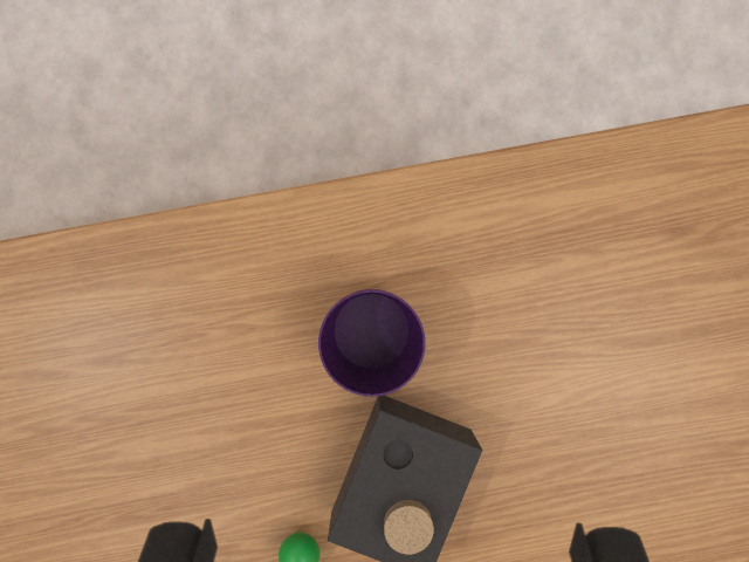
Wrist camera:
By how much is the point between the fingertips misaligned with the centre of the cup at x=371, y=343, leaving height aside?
0.005 m.

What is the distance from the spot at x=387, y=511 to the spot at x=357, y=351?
0.117 m.

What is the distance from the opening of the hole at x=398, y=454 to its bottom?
0.005 m.

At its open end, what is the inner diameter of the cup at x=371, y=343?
0.068 m.

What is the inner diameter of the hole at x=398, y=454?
0.021 m.

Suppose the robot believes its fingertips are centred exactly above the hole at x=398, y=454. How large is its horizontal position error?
0.087 m.

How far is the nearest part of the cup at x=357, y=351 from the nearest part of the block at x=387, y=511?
0.014 m.

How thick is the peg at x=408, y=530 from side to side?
0.034 m.

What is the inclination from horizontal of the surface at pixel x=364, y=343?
0°.

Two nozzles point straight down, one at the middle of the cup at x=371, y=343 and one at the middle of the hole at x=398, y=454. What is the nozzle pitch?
0.083 m.

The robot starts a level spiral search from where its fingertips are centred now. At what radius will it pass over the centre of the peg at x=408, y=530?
0.136 m.

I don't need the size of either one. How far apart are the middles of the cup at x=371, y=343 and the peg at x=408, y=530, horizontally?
0.132 m.

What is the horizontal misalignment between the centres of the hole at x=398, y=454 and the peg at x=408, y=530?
0.050 m.

